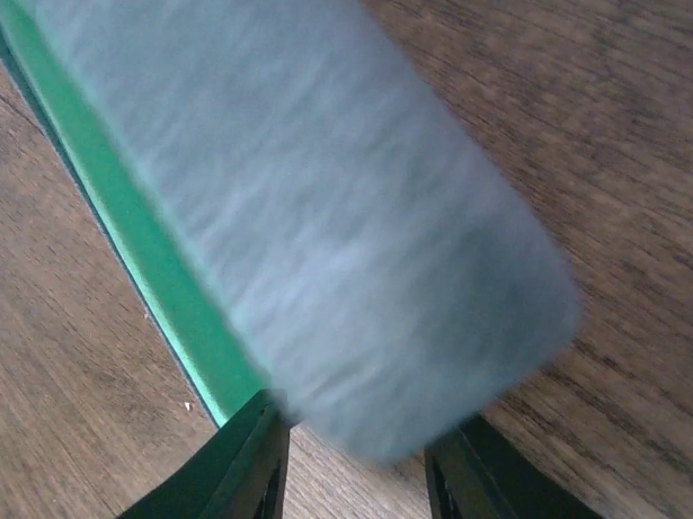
Q: distance between the grey felt lid located at [318, 188] and the spot at [369, 282]? Roughly is fine. Tell me briefly. Just about 0.03 m.
So how far is the spot at [485, 470] from the spot at [527, 115]? Roughly is fine. Tell me briefly. About 0.07 m, straight-line.
How far away from the viewer does the spot at [278, 393] sit? Roughly is fine. Answer in a sentence. It's about 0.11 m away.
Find the real distance, not the image one, between the spot at [278, 393] and the spot at [143, 195]. Roughly is fine. Tell me briefly. Straight line: 0.07 m.
Measure how far the spot at [684, 63] and the spot at [140, 9] are from each other. Roughly is fine. Tell me briefly. Around 0.14 m, point to point.
Tell me the distance from the viewpoint to the grey felt lid located at [318, 188]. Roughly is fine. Tell me briefly. About 0.11 m from the camera.
Order the spot at [143, 195] and the spot at [527, 115] by distance to the camera: which is closest? Tell me briefly. The spot at [527, 115].
Please tell me the depth of the spot at [684, 63] as seen from the camera. Roughly is fine. Tell me briefly. About 0.09 m.
